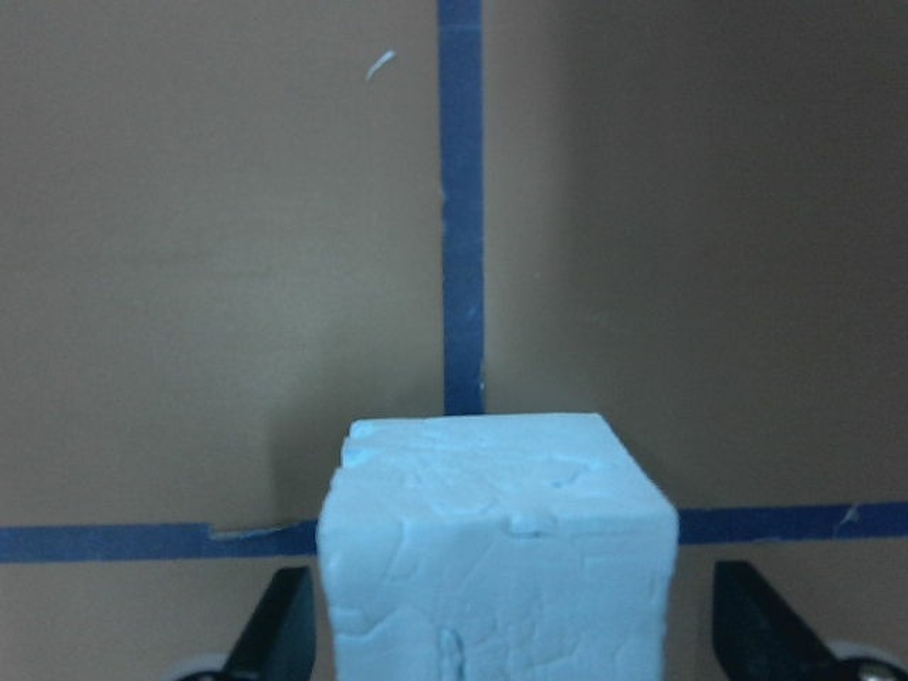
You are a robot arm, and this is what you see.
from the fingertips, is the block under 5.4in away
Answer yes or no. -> yes
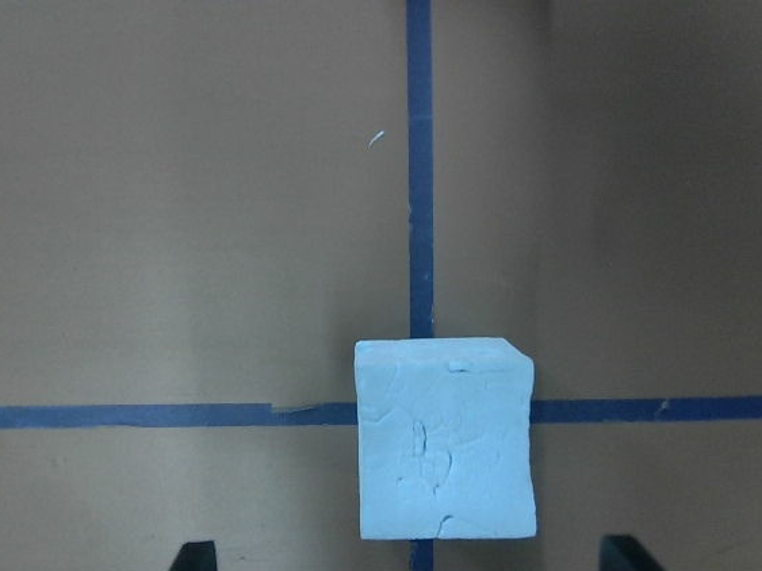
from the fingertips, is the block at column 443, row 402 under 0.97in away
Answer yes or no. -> no
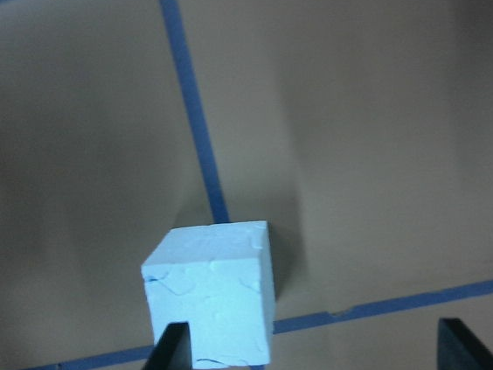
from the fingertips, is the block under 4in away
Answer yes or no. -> yes
